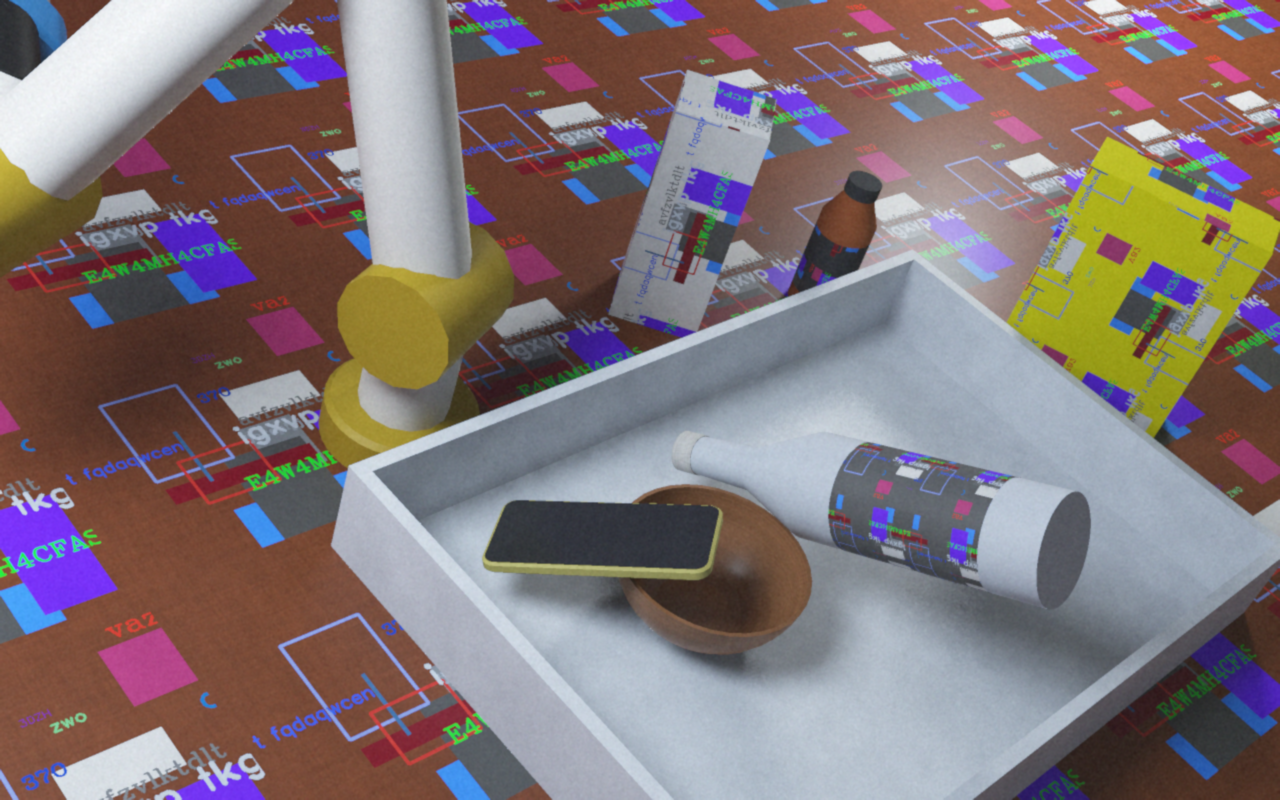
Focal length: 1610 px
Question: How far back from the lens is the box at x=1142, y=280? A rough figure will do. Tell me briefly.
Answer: 135 centimetres, roughly.

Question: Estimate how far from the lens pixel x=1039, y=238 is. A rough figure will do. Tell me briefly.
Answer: It's about 165 centimetres away.

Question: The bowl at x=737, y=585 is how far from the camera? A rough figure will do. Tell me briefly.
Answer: Depth: 113 centimetres.

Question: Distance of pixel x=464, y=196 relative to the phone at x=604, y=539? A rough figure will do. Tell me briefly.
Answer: I get 24 centimetres.

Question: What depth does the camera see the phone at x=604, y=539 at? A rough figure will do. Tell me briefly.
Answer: The camera is 105 centimetres from the phone at x=604, y=539.

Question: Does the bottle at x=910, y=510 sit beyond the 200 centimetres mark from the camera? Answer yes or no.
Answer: No.

